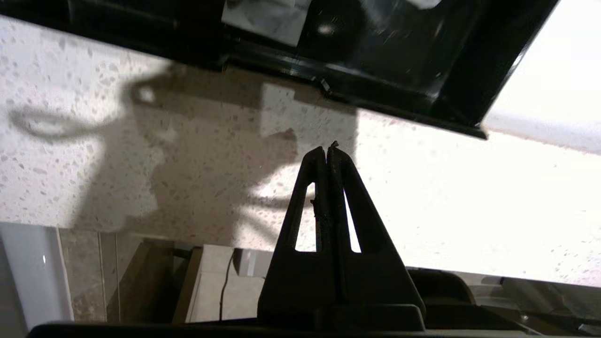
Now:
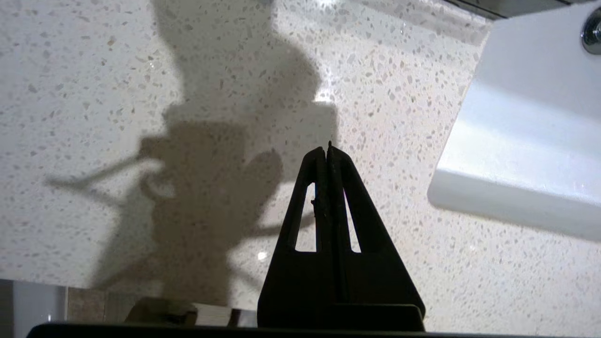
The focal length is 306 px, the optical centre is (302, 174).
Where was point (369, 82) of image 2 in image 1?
out of view
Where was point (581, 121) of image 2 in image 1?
out of view
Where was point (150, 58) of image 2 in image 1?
out of view
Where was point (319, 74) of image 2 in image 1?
out of view
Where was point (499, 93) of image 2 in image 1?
out of view
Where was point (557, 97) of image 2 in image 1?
out of view
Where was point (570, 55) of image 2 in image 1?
out of view
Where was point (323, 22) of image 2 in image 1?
out of view
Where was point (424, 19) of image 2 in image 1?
out of view
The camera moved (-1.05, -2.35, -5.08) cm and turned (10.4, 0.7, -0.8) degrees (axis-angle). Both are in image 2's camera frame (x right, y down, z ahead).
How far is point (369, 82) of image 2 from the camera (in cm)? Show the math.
Match in image 1: out of view, so can't triangulate
Depth ≈ 21.4 cm
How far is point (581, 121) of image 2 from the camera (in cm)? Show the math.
Match in image 1: out of view, so can't triangulate
Depth ≈ 40.2 cm
